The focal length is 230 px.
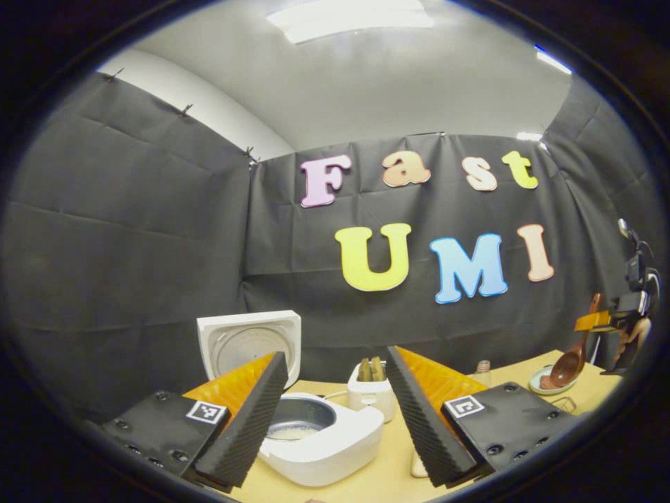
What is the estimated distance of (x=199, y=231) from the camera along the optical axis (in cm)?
95.2

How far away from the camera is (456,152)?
103.4cm

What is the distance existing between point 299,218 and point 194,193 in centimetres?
59.7

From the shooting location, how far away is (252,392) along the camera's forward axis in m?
0.085

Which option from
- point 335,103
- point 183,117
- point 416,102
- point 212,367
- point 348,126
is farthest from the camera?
point 348,126

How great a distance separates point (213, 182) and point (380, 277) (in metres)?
1.056

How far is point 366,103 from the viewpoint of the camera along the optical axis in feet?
7.186

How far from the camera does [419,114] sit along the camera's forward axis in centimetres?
219.3

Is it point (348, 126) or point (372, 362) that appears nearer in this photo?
point (372, 362)

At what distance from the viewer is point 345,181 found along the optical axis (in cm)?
121.1

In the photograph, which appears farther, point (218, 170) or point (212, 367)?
point (218, 170)

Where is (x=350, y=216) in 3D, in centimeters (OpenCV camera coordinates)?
(7.7, -20.2, 113.1)

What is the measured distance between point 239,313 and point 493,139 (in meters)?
1.970

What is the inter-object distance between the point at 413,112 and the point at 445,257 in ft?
7.967

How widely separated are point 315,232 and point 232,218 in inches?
20.09

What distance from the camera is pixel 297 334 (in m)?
0.543

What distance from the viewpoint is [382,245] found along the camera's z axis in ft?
3.388

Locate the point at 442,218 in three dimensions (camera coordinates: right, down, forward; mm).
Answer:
(508, -179, 963)

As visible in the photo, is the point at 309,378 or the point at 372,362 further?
the point at 309,378

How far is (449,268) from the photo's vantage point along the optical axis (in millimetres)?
894

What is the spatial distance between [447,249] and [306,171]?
0.966 meters

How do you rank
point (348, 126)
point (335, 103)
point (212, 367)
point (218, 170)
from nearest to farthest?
point (212, 367)
point (218, 170)
point (335, 103)
point (348, 126)

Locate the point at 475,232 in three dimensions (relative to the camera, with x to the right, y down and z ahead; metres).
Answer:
(0.653, -0.099, 0.887)
